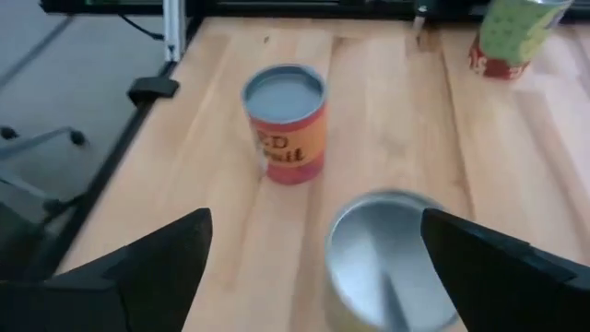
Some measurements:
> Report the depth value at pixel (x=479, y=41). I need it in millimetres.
That's 330 millimetres.
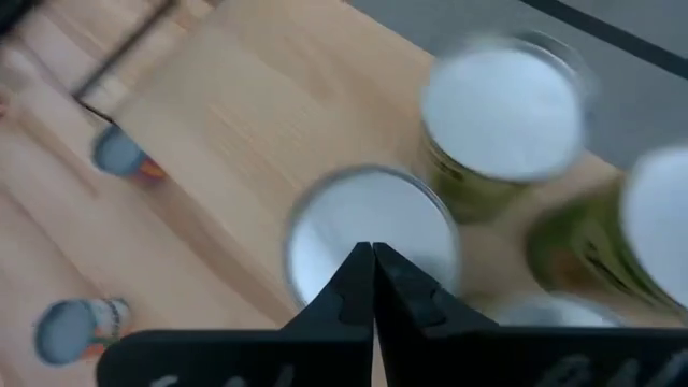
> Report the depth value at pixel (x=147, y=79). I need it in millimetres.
That's 297 millimetres.
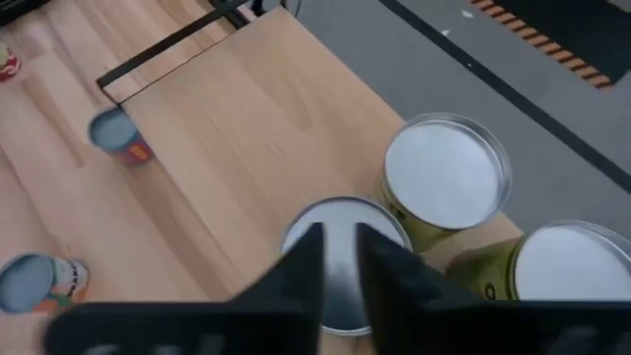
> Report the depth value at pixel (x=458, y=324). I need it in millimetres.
That's 46 millimetres.
